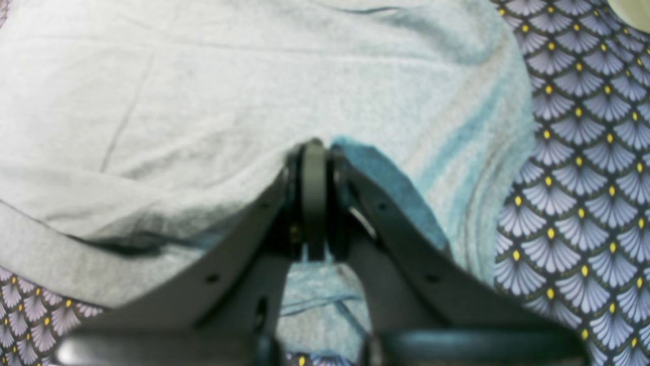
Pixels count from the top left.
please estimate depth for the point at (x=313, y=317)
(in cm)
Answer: The camera is 18.7 centimetres from the point at (x=313, y=317).
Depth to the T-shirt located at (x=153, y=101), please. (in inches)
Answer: 10.8 inches or so.
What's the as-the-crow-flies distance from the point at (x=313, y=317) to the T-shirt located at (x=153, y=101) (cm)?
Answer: approx 25.2 centimetres
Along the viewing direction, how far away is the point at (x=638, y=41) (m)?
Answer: Somewhere near 0.238 metres.
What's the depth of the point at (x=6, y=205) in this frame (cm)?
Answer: Maybe 26.4 centimetres.
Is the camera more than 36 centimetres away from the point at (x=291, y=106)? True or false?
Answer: False
